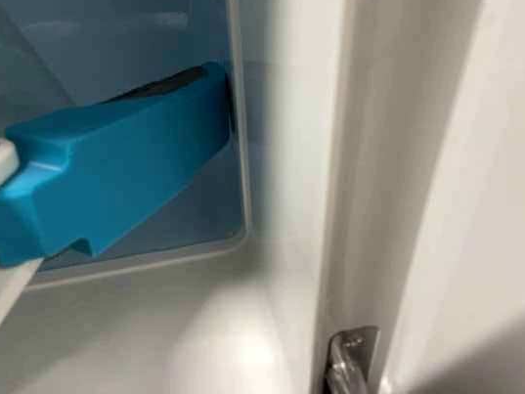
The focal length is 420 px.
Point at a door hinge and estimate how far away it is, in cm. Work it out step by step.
Position in the image: (350, 359)
Endpoints: (326, 356), (370, 363)
Size in the image = √((370 − 326)² + (363 − 356)²) = 45 px
Physical size ≈ 1.0 cm
Depth = focal length × physical size / size in the image = 420 × 1.0 / 45 = 9.3 cm
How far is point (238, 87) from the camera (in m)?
0.133
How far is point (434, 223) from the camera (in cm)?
6.7
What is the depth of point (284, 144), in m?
0.097
